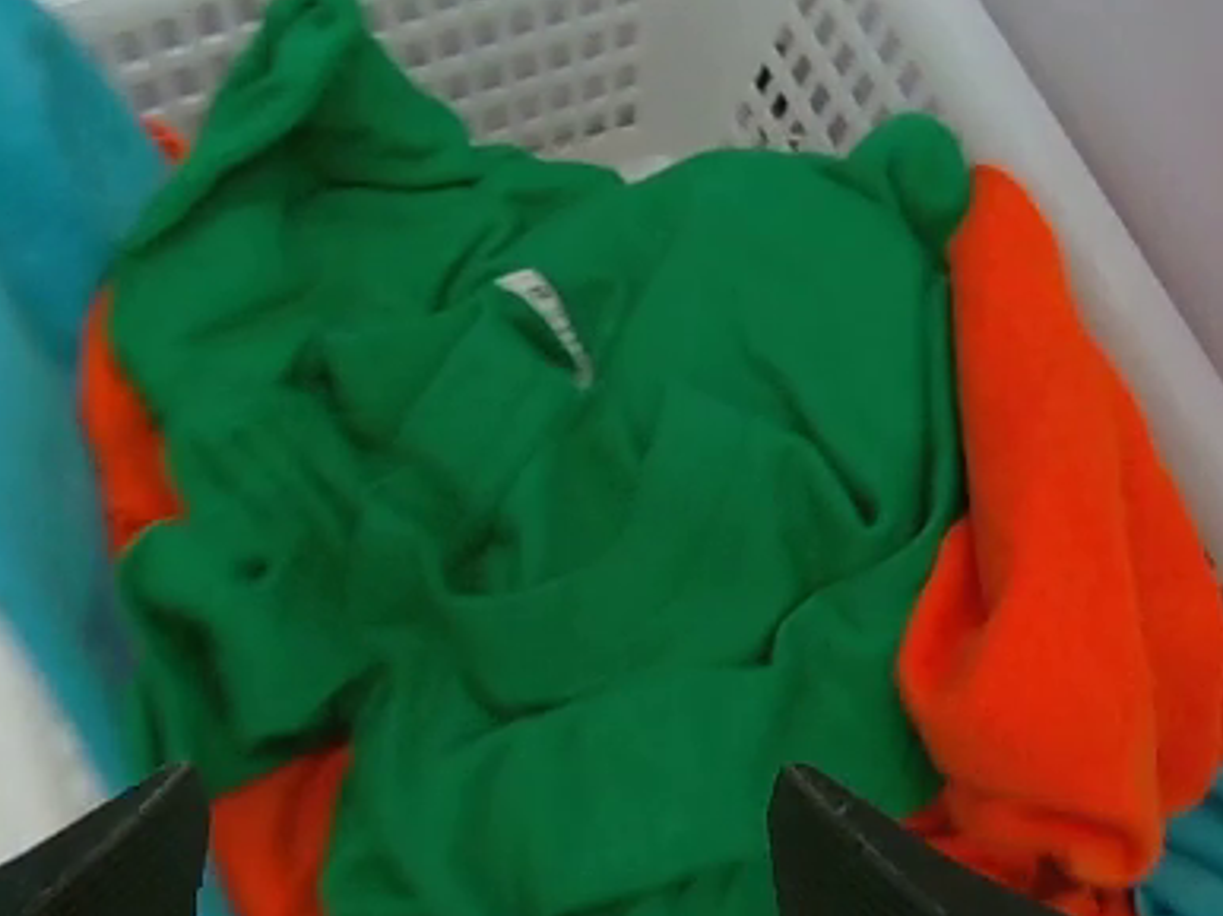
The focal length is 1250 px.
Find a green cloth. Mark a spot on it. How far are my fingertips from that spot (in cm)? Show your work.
Where the fingertips would meet: at (483, 796), depth ~ 14.9 cm
Green cloth: at (590, 549), depth ~ 26.3 cm
Ahead = object depth - fingertip depth = 26.3 - 14.9 = 11.4 cm
Right of the fingertips ~ 2.1 cm
Down from the fingertips ~ -3.7 cm
Straight-line distance = sqrt(ahead**2 + right**2 + down**2) = sqrt(11.4**2 + 2.1**2 + (-3.7)**2) = 12.2 cm
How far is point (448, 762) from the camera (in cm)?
25.0
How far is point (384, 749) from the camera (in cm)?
25.7
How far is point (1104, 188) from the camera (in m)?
0.297
